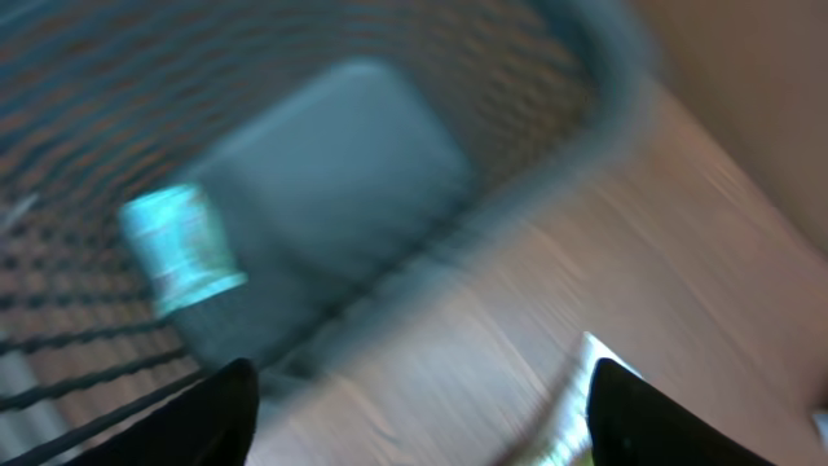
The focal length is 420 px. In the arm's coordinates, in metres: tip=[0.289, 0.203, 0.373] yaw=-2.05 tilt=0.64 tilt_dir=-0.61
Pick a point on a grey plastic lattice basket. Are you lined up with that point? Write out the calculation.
Grey plastic lattice basket: at (371, 122)
Where the gripper would land if it went straight down: (381, 325)
Offset right in the picture ≈ -0.015 m
Offset up in the picture ≈ 0.229 m
Picture right, in the arm's axes = (cos(yaw), sin(yaw)) = (cos(-2.05), sin(-2.05)) = (-0.461, -0.887)
Picture up, in the arm's axes = (-sin(yaw), cos(yaw)) = (0.887, -0.461)
Move = offset right · picture right + offset up · picture up = -0.015 · (-0.461, -0.887) + 0.229 · (0.887, -0.461) = (0.210, -0.092) m
New position = tip + move = (0.289, 0.203) + (0.210, -0.092) = (0.499, 0.111) m
Length of the move = √(0.210² + (-0.092)²) = 0.229 m
Lined up (within 0.02 m)? 0.229 ≥ 0.02, so no
